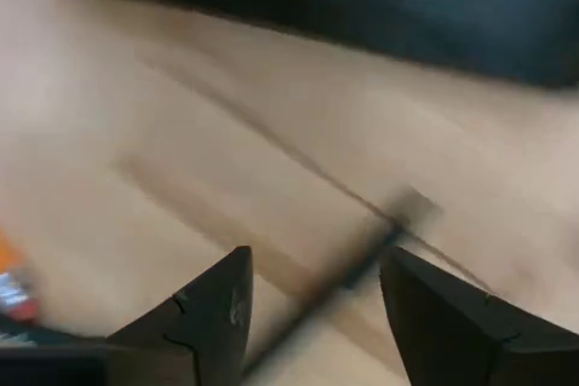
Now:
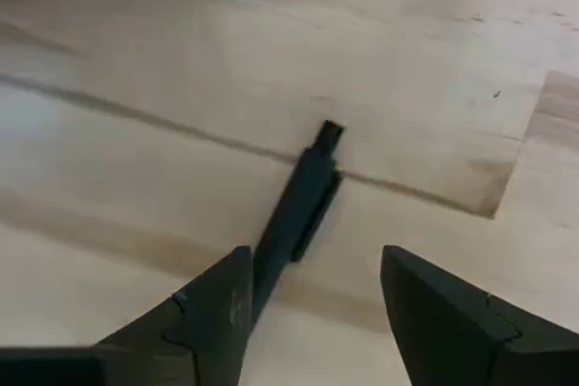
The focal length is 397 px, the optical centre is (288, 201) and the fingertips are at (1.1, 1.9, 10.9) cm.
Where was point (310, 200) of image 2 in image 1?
[376, 241]
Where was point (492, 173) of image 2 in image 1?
[526, 277]
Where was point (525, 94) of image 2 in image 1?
[565, 225]
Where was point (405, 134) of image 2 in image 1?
[469, 223]
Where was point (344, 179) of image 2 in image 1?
[410, 238]
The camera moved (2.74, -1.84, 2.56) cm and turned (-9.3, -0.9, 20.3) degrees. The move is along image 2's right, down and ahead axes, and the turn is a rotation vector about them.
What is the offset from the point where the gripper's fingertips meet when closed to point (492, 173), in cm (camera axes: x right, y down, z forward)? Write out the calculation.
Same point in image 1: (526, 277)
Lens distortion: small
With the camera's turn undone = (526, 277) rotated by (9.3, 0.9, -20.3) degrees = (535, 125)
Parallax in y = 125 - 173 = -48 px
Pixels from centre = 125 - 201 = -76 px
Depth = (focal length * move down - pixels from centre * move ahead) / parallax = (397 * (-1.84) - (-76) * 2.56) / (-48) = (-730.48 - (-194.56)) / (-48) = -535.92 / (-48) = 11.2 cm
Right of the camera = (x - centre x) * depth / focal length = (492 - 288) * 11.2 / 397 = 5.8 cm
Down from the camera = (y - centre y) * depth / focal length = (173 - 201) * 11.2 / 397 = -0.8 cm
Offset = (right, down, depth) - fingertips = (5.8, -0.8, 11.2) - (1.1, 1.9, 10.9) = (4.7, -2.7, 0.3) cm
Would closing now pinch that exact spot? no
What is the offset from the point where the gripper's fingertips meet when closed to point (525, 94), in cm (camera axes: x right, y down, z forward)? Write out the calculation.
Same point in image 1: (565, 225)
Lens distortion: small
With the camera's turn undone = (565, 225) rotated by (9.3, 0.9, -20.3) degrees = (560, 59)
Parallax in x = 560 - 525 = 35 px
Pixels from centre = 560 - 288 = 272 px
Depth = (focal length * move right - pixels from centre * move ahead) / parallax = (397 * 2.74 - 272 * 2.56) / 35 = (1087.78 - 696.32) / 35 = 391.46 / 35 = 11.2 cm
Right of the camera = (x - centre x) * depth / focal length = (525 - 288) * 11.2 / 397 = 6.7 cm
Down from the camera = (y - centre y) * depth / focal length = (94 - 201) * 11.2 / 397 = -3.0 cm
Offset = (right, down, depth) - fingertips = (6.7, -3.0, 11.2) - (1.1, 1.9, 10.9) = (5.6, -4.9, 0.3) cm
Would closing now pinch that exact spot? no
